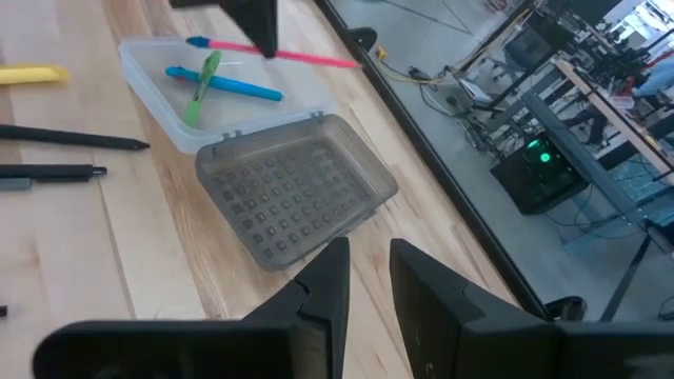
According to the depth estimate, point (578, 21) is 9.4 feet from the camera.
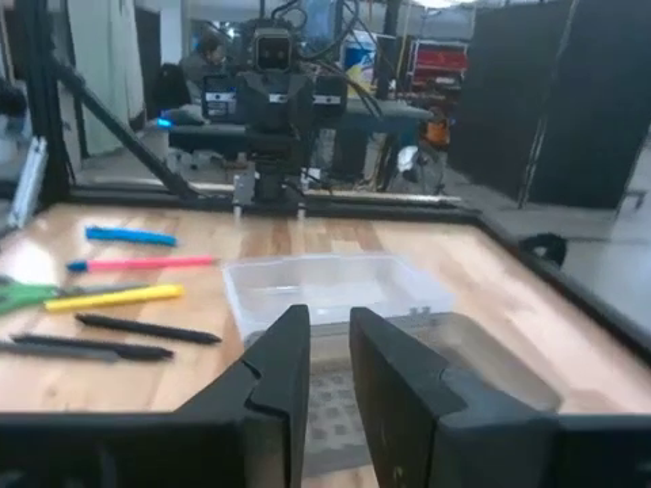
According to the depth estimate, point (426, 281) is 1.6 feet from the camera.
